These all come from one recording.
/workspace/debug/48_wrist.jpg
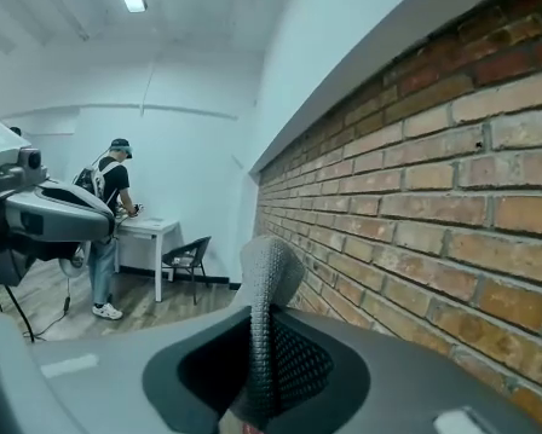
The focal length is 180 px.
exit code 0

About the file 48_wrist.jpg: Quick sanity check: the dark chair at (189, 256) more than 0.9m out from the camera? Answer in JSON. {"estimate": true}
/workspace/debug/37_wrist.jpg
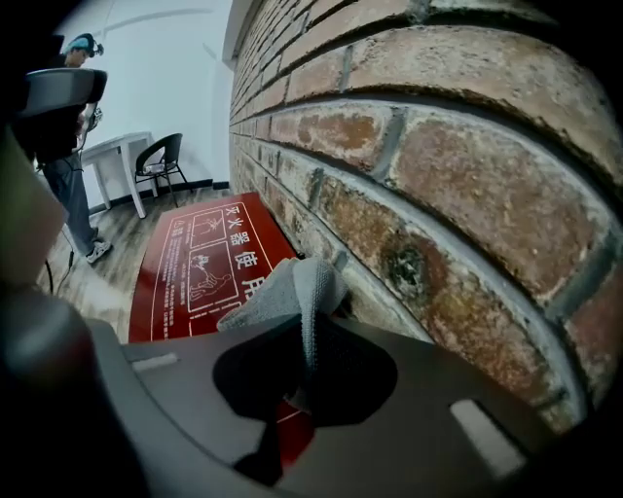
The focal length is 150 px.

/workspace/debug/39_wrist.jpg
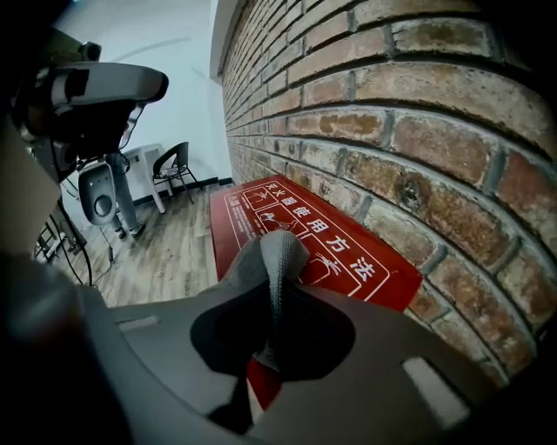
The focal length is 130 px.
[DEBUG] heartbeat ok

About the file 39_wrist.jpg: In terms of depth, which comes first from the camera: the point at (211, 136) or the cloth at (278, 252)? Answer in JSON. {"estimate": "cloth at (278, 252)"}
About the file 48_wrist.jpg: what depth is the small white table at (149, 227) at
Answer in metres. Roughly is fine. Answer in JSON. {"estimate_m": 1.5}
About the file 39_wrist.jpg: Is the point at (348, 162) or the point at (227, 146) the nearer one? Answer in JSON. {"estimate": "point at (348, 162)"}
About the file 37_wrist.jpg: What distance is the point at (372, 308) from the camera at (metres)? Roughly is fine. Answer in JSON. {"estimate_m": 0.1}
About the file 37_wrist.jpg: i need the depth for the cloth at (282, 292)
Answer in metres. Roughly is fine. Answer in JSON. {"estimate_m": 0.1}
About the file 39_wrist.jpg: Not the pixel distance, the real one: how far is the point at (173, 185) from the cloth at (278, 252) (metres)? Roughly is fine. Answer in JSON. {"estimate_m": 2.2}
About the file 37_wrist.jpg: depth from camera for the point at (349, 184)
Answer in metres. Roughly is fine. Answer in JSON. {"estimate_m": 0.1}
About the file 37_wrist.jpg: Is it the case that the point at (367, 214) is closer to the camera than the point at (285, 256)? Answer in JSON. {"estimate": true}
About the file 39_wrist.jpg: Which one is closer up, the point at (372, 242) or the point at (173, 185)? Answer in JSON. {"estimate": "point at (372, 242)"}
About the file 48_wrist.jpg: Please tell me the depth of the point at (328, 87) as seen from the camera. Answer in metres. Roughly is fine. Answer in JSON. {"estimate_m": 0.5}
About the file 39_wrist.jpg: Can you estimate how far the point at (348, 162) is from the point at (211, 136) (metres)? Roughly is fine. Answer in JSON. {"estimate_m": 1.8}
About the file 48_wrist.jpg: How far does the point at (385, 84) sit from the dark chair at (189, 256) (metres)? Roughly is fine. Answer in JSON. {"estimate_m": 2.0}
